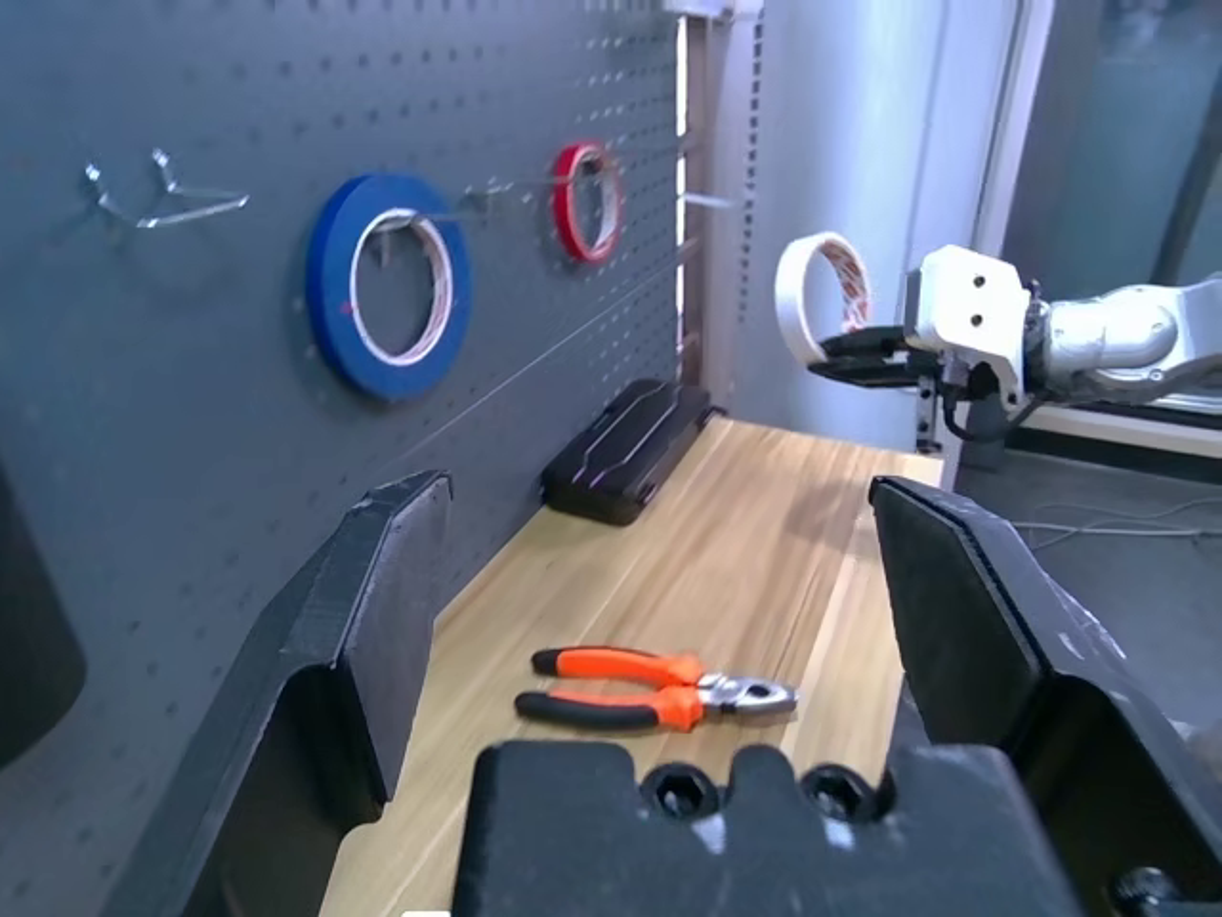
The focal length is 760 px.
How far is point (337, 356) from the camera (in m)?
0.370
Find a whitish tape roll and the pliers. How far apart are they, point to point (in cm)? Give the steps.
Whitish tape roll: at (833, 247), depth: about 47.5 cm
Pliers: at (690, 692), depth: about 41.7 cm
Offset in the image plane: about 28.1 cm
Depth offset = 47.5 - 41.7 = 5.8 cm
Distance = sqrt(offset in the image plane^2 + depth offset^2) = sqrt(28.1^2 + 5.8^2) = 28.7 cm
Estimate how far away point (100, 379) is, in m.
0.279
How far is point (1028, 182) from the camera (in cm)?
115.9
